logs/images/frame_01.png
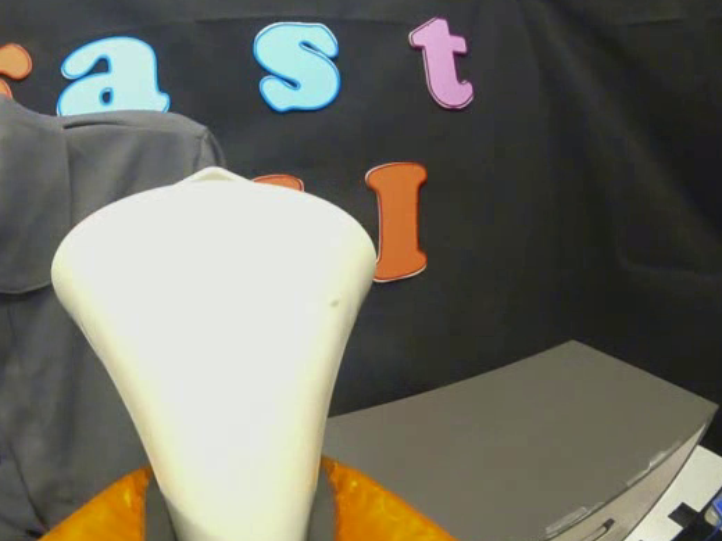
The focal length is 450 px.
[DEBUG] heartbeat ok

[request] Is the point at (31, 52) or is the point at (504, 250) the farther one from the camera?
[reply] The point at (504, 250).
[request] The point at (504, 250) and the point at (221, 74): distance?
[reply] Approx. 97 cm.
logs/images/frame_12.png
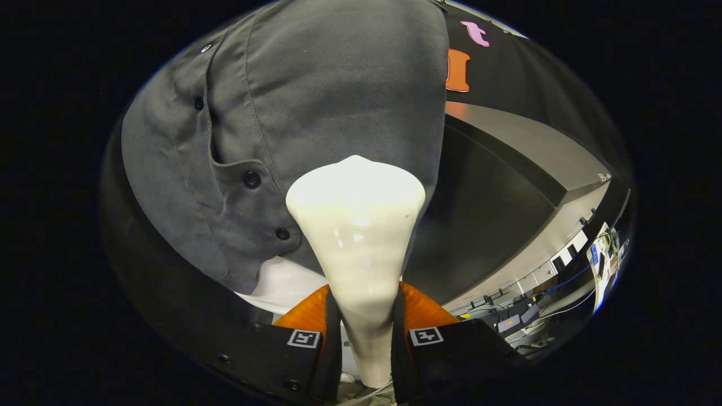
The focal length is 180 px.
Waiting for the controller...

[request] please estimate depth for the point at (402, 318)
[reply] Approx. 9 cm.
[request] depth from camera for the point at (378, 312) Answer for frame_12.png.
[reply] Approx. 10 cm.
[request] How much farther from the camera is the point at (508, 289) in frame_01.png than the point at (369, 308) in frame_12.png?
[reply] 127 cm.
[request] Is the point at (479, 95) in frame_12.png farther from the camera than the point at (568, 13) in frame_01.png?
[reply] No.
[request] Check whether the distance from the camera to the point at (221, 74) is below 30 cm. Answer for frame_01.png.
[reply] No.
